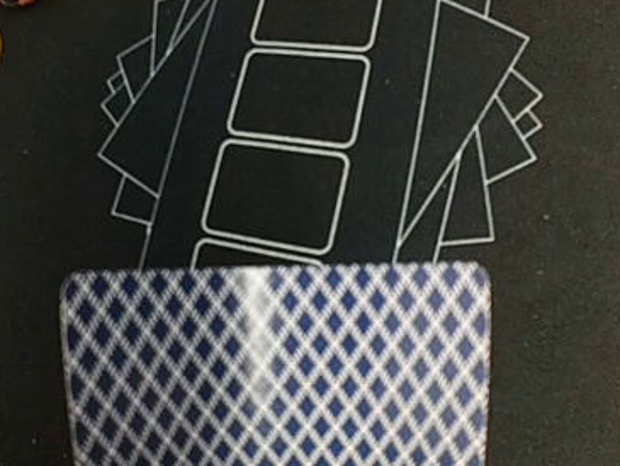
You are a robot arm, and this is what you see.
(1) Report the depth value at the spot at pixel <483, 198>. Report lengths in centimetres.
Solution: 16.9 cm
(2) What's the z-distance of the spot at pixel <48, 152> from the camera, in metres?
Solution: 0.218 m
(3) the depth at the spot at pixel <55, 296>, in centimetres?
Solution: 20.3 cm
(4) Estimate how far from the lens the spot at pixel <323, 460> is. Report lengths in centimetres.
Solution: 6.8 cm
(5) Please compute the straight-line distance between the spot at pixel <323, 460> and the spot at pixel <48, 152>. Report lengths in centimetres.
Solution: 19.6 cm
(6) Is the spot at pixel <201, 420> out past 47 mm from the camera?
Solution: Yes
